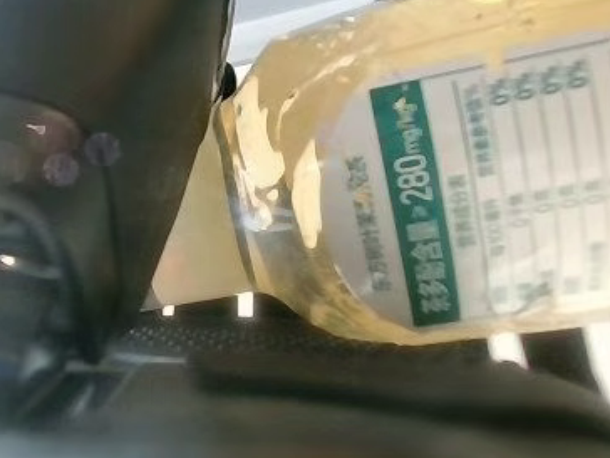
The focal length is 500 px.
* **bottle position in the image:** (513, 178)
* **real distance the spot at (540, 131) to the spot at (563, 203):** 0.011 m
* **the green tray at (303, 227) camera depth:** green tray not found
